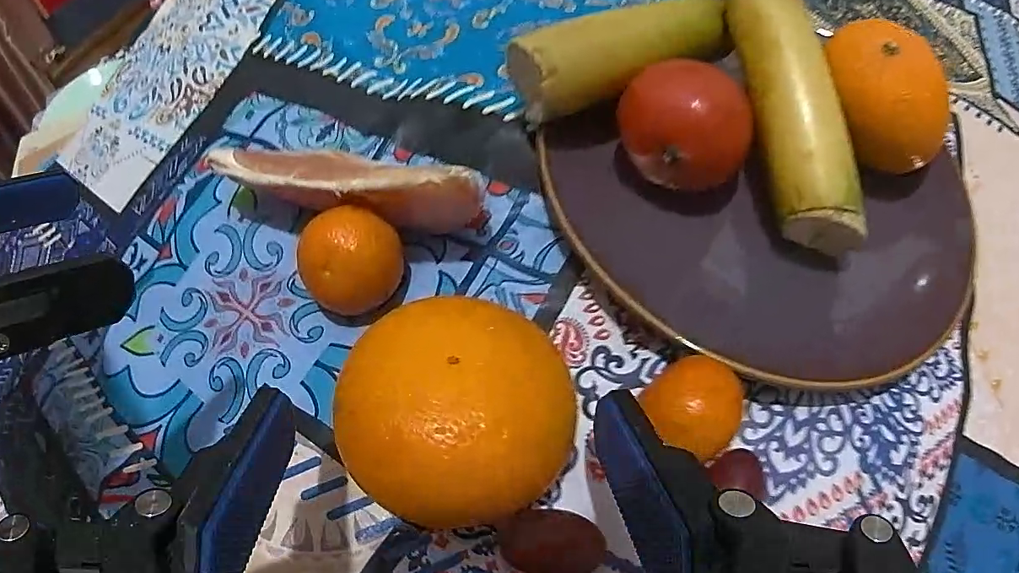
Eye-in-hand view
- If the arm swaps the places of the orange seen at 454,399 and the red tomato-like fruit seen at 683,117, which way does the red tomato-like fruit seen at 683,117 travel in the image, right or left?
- Left.
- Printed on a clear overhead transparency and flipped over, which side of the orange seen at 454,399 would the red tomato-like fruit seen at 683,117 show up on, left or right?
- Left.
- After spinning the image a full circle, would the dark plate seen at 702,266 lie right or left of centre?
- Right.
